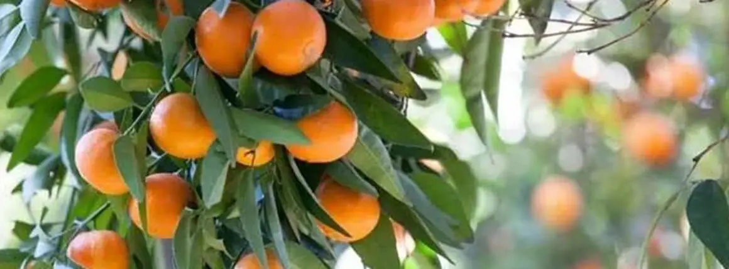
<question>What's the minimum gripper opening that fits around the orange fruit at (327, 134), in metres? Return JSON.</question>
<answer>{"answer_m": 0.06}</answer>
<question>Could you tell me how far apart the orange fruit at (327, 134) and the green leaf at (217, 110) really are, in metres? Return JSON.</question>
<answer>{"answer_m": 0.10}</answer>
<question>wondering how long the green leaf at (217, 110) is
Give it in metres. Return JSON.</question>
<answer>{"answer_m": 0.08}</answer>
